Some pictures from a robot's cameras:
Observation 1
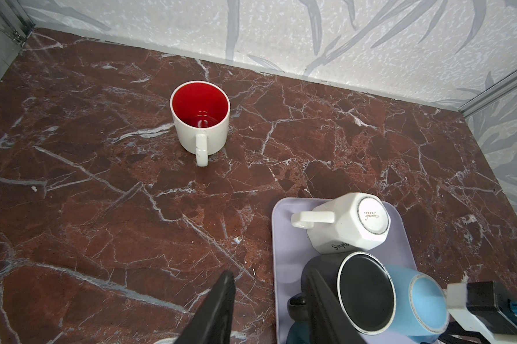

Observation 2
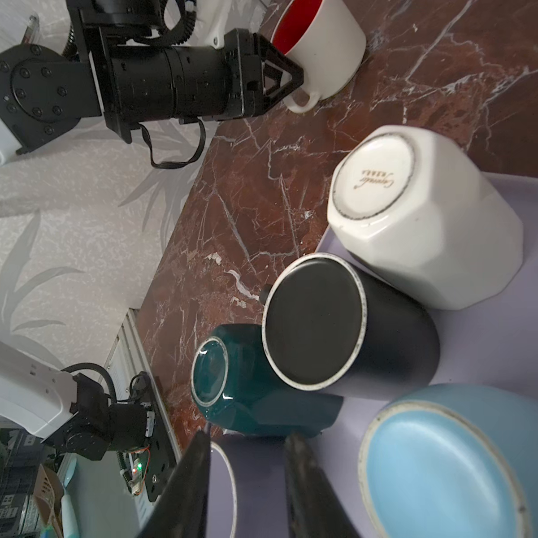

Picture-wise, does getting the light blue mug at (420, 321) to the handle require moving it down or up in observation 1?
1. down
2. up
2. up

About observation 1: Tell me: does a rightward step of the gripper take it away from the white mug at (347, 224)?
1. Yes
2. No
2. No

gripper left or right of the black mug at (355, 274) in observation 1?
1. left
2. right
1. left

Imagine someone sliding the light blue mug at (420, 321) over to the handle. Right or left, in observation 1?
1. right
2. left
2. left

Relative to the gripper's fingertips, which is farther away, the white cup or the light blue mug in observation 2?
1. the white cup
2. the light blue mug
1. the white cup

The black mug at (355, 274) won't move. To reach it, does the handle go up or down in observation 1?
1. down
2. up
1. down

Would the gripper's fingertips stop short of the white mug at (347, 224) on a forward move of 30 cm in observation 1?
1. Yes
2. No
2. No

